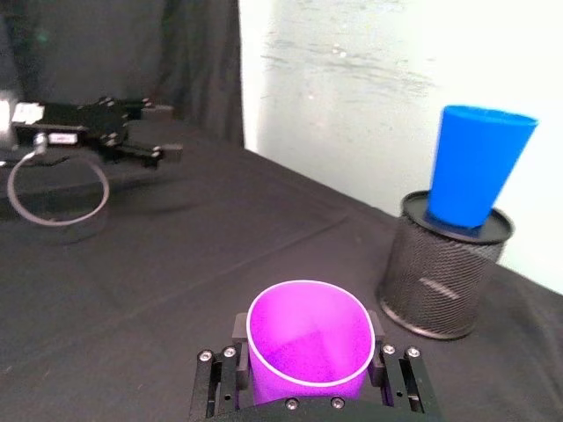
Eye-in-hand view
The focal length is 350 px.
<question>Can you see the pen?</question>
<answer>no</answer>
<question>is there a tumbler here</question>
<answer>yes</answer>
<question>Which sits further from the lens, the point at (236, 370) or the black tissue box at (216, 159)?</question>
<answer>not in this picture</answer>
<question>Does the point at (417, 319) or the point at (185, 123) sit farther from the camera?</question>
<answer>point at (185, 123)</answer>
